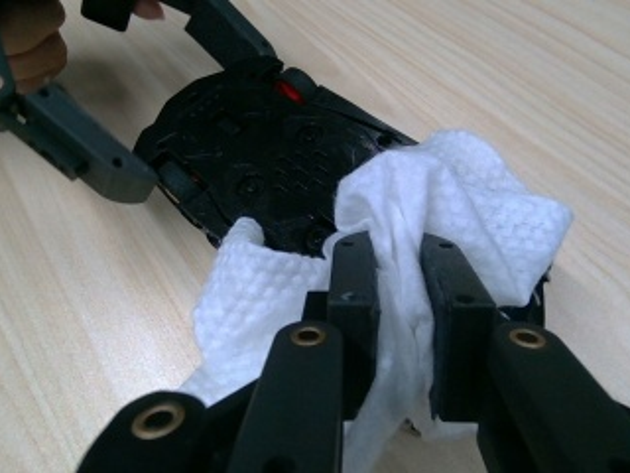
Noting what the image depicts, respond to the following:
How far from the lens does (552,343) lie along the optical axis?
62 millimetres

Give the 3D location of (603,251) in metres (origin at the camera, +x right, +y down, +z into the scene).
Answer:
(0.103, 0.005, 0.145)

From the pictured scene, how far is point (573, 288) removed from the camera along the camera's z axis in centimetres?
13.9

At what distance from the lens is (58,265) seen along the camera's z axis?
0.175m

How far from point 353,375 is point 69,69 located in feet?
0.815

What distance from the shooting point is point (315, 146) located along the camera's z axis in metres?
0.141

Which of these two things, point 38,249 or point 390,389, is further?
point 38,249

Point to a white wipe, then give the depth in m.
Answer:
[445, 211], 0.098 m

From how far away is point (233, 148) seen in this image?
15.2cm

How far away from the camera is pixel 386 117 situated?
0.634 feet

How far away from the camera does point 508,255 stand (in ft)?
0.325

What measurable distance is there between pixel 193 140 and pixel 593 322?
0.488 feet

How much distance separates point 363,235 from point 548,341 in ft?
0.146

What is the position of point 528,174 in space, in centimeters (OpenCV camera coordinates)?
(8.7, -2.5, 16.6)

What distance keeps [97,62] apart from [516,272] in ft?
0.806

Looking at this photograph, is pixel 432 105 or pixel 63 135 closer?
pixel 63 135

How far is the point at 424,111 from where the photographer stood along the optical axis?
0.630ft

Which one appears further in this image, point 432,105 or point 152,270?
point 432,105
